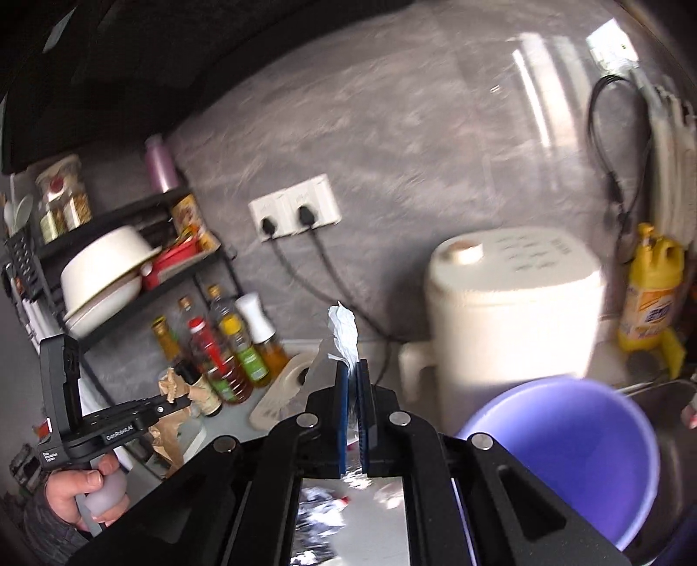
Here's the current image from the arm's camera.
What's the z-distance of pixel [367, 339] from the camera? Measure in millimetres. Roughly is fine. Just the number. 557
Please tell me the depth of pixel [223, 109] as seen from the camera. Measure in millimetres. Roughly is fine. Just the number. 401
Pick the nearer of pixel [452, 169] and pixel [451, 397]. pixel [451, 397]
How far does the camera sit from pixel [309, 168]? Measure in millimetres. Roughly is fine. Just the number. 422
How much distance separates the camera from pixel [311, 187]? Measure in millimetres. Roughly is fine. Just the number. 432
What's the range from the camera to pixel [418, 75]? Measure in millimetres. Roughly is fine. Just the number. 288
